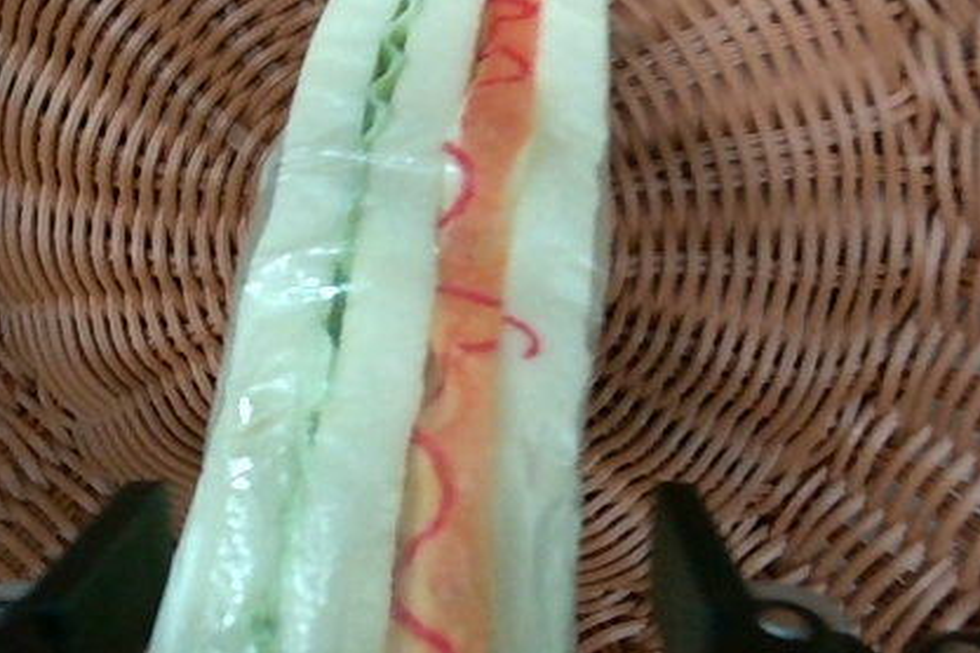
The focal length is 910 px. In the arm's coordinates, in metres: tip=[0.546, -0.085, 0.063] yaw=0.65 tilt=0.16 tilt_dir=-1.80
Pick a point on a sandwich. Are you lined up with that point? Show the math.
Sandwich: pixel (431, 341)
Where the gripper would land: (457, 386)
Error right in the image: about 0.009 m, after correcting for the viewing angle (in raw pixels, the point is left of the landing spot)
Error up in the image: about 0.047 m
Image right, in the arm's axes = (cos(yaw), sin(yaw)) = (cos(0.65), sin(0.65)) = (0.796, 0.605)
Image up, in the arm's axes = (-sin(yaw), cos(yaw)) = (-0.605, 0.796)
Move = error right * image right + error up * image up = 0.009 * (0.796, 0.605) + 0.047 * (-0.605, 0.796) = (-0.021, 0.043) m
New position = tip + move = (0.546, -0.085) + (-0.021, 0.043) = (0.525, -0.042) m
Distance to move = sqrt((-0.021)^2 + 0.043^2) = 0.048 m
Lined up (within 0.02 m)? 0.048 >= 0.02, so no
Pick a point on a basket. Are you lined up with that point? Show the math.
Basket: pixel (854, 109)
Where the gripper would land: (457, 386)
Error right in the image: about 0.082 m
Error up in the image: about 0.065 m
Image right, in the arm's axes = (cos(yaw), sin(yaw)) = (cos(0.65), sin(0.65)) = (0.796, 0.605)
Image up, in the arm's axes = (-sin(yaw), cos(yaw)) = (-0.605, 0.796)
Move = error right * image right + error up * image up = 0.082 * (0.796, 0.605) + 0.065 * (-0.605, 0.796) = (0.026, 0.101) m
New position = tip + move = (0.546, -0.085) + (0.026, 0.101) = (0.572, 0.016) m
Distance to move = sqrt(0.026^2 + 0.101^2) = 0.104 m
Lined up (within 0.02 m)? 0.104 >= 0.02, so no
